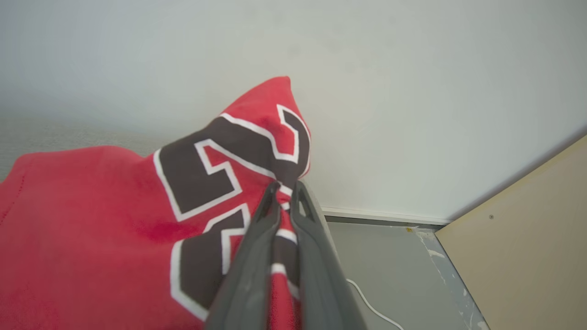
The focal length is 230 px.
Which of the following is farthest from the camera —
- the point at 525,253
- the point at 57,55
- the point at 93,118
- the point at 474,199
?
the point at 474,199

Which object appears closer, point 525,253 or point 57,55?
point 57,55

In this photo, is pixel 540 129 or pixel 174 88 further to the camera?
pixel 540 129

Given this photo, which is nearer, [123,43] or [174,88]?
[123,43]

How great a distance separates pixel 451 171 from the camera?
649 millimetres

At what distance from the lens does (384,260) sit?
0.730 meters

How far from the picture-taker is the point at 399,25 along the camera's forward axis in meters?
0.335

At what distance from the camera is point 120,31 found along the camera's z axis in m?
0.275

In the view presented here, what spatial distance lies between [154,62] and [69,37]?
0.331 ft

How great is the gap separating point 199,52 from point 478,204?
1035mm

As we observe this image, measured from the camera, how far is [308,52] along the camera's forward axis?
339mm

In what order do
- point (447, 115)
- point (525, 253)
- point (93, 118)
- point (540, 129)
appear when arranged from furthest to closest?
point (525, 253), point (540, 129), point (447, 115), point (93, 118)

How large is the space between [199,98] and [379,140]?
1.243 ft

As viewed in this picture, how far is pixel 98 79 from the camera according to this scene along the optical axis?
1.010ft

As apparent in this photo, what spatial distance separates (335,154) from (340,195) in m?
0.162

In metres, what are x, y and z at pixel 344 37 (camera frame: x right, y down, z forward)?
(0.076, -0.218, 0.334)

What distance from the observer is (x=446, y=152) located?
22.91 inches

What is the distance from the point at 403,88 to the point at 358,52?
125 millimetres

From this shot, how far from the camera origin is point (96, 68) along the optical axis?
298 mm

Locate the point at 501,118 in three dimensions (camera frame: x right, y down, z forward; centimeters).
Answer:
(50.4, -15.4, 52.2)

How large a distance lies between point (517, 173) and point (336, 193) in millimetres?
645

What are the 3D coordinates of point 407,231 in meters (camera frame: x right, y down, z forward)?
(0.460, 0.205, 0.896)

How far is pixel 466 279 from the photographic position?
807mm
